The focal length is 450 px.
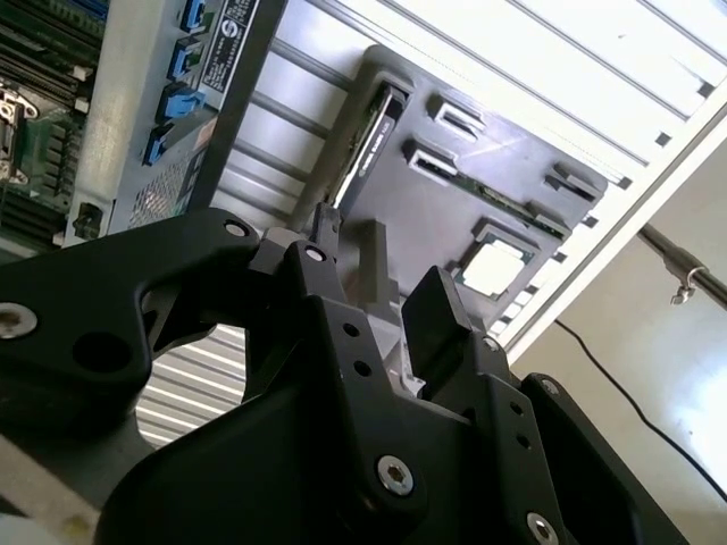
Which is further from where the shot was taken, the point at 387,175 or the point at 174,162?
the point at 387,175

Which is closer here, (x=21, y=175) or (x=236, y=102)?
(x=236, y=102)

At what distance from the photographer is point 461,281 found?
38.9cm

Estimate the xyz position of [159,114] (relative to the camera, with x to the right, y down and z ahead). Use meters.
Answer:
(-0.088, -0.068, 0.193)

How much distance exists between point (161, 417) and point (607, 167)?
0.519 metres

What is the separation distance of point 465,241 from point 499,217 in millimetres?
34

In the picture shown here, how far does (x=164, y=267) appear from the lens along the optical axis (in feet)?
0.274

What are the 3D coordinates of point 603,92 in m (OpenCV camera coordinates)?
(0.177, -0.132, 0.327)

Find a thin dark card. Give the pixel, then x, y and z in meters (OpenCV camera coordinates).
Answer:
(368, 136), at (0.004, -0.080, 0.267)

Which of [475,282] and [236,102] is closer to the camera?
[236,102]

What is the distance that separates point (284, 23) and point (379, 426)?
310mm

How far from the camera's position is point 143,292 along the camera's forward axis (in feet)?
0.252

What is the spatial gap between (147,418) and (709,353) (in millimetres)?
1841

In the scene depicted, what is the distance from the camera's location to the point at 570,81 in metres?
0.323

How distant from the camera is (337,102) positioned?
0.332m

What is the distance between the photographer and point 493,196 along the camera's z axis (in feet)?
1.137

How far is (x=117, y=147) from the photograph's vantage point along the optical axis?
0.177 meters

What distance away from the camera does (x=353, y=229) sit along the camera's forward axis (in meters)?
0.379
